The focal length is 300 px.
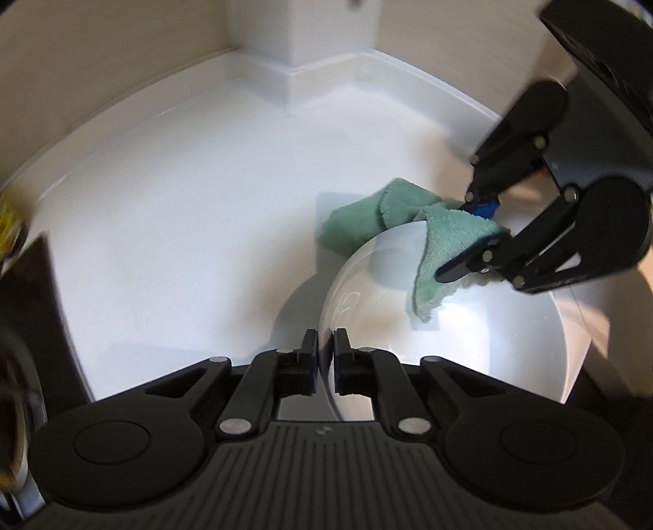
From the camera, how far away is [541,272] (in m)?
0.142

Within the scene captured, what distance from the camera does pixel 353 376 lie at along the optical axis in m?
0.106

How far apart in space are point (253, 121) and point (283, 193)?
0.508 feet

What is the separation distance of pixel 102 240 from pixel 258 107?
29.0 centimetres

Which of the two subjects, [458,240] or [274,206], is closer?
[458,240]

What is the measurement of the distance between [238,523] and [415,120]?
47.3 cm

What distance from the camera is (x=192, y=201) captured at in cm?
31.1

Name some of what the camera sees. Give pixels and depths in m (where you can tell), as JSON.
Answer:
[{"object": "white bowl", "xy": [469, 345], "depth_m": 0.213}, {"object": "green cloth", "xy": [367, 220]}, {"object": "boxed wall column", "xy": [302, 41], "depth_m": 0.357}, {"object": "white counter", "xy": [183, 203], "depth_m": 0.309}]

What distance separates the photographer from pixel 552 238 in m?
0.141

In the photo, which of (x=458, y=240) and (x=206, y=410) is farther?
(x=458, y=240)

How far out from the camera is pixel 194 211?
30.4cm

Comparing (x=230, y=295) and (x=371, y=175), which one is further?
(x=371, y=175)

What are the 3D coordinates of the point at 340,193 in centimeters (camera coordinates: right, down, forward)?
(1.3, -8.2, 32.3)

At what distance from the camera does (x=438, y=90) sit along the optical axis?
34.8cm

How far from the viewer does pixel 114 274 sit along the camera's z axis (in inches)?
10.28

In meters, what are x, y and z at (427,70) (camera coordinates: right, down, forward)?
(0.136, -0.275, 0.341)

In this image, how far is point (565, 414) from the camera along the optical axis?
5.3cm

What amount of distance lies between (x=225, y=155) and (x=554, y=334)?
0.387m
